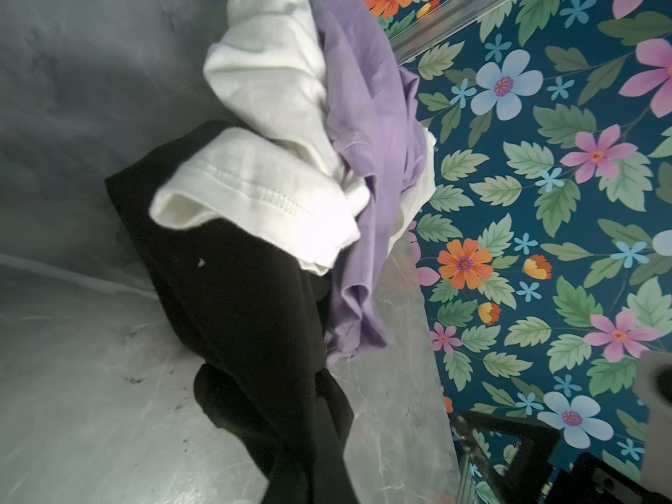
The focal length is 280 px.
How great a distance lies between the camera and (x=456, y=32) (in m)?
0.47

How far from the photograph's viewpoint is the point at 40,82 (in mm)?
121

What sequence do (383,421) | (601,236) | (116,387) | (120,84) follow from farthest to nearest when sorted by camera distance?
(601,236), (383,421), (120,84), (116,387)

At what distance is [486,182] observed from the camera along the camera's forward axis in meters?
0.49

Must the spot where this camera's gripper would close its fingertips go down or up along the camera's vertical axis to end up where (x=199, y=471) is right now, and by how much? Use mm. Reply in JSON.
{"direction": "down", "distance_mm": 66}

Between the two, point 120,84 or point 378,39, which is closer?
point 120,84

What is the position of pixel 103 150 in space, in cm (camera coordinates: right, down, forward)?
(-12.2, -5.0, 13.8)

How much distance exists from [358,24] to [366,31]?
1.0cm

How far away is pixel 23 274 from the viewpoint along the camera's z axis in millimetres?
107

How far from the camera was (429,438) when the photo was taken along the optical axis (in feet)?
1.45

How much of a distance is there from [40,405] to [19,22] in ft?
0.53

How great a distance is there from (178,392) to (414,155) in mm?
314

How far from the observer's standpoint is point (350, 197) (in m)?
0.17

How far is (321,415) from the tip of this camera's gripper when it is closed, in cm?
1.4

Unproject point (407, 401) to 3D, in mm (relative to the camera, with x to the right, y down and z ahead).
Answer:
(96, 194, 396)

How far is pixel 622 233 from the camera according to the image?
0.42 m

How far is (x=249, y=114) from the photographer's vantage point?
152mm

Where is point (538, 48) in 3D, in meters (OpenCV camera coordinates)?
(0.283, -0.269, 0.428)

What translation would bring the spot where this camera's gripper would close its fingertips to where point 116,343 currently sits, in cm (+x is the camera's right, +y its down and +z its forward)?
(-9.9, -0.9, 3.6)

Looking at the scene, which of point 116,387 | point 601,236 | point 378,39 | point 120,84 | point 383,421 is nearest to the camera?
point 116,387

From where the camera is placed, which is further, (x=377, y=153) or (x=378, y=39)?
(x=378, y=39)

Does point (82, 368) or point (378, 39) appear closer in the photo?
point (82, 368)

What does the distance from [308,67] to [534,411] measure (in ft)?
2.02

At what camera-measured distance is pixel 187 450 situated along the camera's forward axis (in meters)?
0.15

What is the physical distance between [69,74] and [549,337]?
24.87 inches

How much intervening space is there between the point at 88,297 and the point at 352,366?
237 mm

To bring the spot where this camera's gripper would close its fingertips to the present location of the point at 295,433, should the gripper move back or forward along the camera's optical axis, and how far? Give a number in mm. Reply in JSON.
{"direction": "back", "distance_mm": 19}
